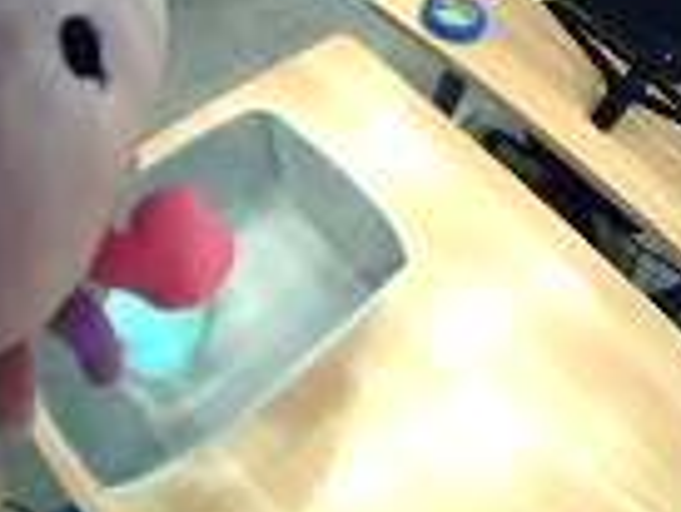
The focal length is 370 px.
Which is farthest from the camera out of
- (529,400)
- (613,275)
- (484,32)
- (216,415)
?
(484,32)

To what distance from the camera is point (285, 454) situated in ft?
1.391

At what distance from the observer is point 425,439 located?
1.422ft

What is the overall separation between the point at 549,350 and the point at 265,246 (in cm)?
38.9

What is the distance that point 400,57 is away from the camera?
4.915 feet

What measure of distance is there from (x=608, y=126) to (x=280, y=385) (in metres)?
0.574

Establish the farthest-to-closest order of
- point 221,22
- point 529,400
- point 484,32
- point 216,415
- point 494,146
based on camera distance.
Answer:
point 221,22 > point 494,146 > point 484,32 > point 529,400 > point 216,415

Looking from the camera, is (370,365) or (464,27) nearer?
(370,365)

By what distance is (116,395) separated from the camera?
387mm

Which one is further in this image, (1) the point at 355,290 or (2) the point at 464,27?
(2) the point at 464,27

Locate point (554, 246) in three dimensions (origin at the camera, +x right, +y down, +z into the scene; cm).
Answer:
(30.8, 0.2, 50.4)

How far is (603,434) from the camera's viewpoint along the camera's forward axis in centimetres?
42.9

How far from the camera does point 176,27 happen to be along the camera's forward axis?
1501mm

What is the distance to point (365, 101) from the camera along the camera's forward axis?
1.834 feet

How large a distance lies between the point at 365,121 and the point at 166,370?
1.391ft

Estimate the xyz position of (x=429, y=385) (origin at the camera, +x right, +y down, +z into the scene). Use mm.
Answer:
(102, 158, 451)

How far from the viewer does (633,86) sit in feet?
1.337

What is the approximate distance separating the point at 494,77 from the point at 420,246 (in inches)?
11.66

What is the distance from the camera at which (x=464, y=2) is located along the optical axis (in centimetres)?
52.6

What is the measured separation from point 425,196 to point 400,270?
0.228 meters

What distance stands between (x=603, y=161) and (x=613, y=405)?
35.7cm

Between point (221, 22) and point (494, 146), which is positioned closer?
point (494, 146)

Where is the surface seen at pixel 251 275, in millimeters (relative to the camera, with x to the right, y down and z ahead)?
(-107, 26, 462)
